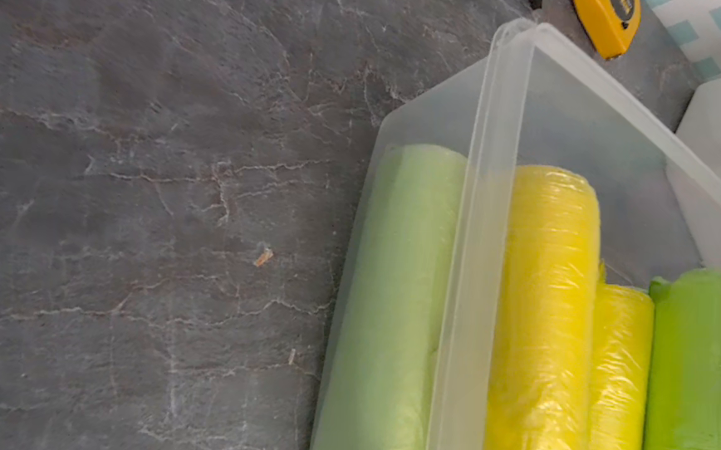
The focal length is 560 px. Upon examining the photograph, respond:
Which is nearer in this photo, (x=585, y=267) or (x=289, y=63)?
(x=585, y=267)

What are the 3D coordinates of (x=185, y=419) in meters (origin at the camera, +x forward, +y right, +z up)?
(0.204, -0.060, -0.063)

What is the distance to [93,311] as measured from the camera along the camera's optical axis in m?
0.19

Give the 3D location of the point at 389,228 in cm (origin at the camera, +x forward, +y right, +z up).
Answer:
(21.9, 1.3, -0.1)

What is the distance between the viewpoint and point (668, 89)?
0.48m

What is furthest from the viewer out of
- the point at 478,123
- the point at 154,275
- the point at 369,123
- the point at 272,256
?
the point at 369,123

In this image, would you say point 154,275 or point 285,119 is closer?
point 154,275

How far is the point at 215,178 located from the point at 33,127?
0.06 metres

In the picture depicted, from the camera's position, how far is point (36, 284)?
182mm

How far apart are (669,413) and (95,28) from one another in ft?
0.98

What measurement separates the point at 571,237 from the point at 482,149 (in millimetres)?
47

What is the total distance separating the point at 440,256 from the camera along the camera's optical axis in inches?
8.08

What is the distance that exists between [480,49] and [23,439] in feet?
0.89

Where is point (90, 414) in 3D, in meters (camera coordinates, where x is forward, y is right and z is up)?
(0.187, -0.084, -0.055)

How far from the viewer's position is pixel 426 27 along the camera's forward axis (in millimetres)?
294

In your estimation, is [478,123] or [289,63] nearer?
[478,123]

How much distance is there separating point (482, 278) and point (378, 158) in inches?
3.90

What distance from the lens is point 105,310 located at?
0.19 meters

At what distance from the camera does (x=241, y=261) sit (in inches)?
8.71

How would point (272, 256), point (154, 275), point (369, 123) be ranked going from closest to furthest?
point (154, 275), point (272, 256), point (369, 123)

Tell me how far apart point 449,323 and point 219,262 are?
96 mm

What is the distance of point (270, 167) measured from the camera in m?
0.23

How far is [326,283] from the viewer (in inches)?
9.58
